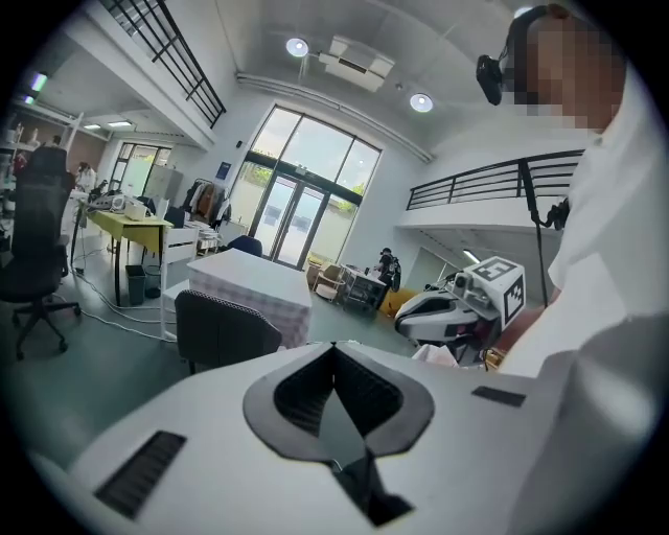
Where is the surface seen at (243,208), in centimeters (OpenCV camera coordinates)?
(-244.6, -159.2, 379.1)

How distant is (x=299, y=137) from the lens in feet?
12.15

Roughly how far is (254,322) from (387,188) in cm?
489.0

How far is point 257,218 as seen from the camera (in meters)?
3.92

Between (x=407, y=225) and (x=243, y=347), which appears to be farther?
(x=407, y=225)

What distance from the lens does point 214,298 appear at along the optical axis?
0.41m

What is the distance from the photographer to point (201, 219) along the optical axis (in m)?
3.06

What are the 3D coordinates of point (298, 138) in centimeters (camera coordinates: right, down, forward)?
(-99.9, -366.3, 370.3)

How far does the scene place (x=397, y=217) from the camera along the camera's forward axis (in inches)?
175.04

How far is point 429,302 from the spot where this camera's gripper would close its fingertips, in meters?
0.17

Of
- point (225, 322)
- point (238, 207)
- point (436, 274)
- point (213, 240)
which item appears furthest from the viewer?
point (436, 274)

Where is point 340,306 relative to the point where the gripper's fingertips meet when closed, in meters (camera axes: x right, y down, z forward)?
(0.127, 0.766, 3.103)

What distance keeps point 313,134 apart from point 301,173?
1.32 meters

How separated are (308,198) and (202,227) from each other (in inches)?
107.84

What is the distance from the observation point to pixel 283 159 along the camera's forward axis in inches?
148.04

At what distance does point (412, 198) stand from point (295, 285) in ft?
15.65

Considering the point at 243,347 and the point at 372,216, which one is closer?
the point at 243,347

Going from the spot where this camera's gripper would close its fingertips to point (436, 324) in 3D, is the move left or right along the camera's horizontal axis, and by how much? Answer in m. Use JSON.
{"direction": "right", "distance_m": 0.122}

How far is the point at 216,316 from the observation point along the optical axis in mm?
420

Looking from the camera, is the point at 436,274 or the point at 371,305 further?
the point at 436,274

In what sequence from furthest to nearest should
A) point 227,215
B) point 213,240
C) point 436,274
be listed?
point 436,274
point 227,215
point 213,240

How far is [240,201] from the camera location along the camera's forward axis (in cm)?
374.1

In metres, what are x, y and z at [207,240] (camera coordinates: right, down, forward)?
(-2.545, -0.534, 2.678)

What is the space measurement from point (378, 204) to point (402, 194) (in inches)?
35.40

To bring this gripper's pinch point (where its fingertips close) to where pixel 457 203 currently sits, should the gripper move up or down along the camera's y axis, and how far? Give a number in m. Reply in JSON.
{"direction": "up", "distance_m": 1.378}

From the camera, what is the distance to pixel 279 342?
0.57 metres

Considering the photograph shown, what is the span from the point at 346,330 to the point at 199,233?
3323 millimetres
